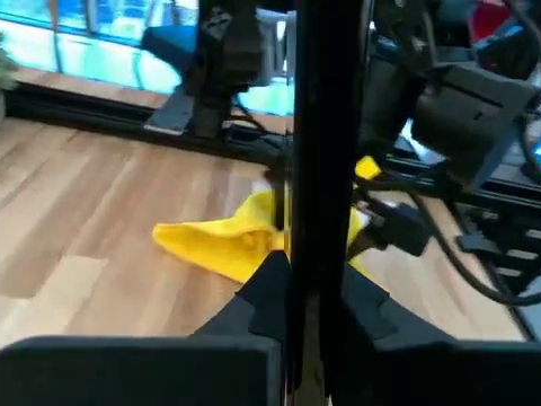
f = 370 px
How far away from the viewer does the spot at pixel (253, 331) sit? 6.0 cm
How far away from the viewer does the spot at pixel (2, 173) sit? 38.5 cm
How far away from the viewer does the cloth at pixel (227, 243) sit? 33.6 cm
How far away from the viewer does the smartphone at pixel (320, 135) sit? 6.4 cm
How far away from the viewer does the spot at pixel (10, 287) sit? 28.7 cm
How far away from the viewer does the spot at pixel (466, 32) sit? 27.8 cm
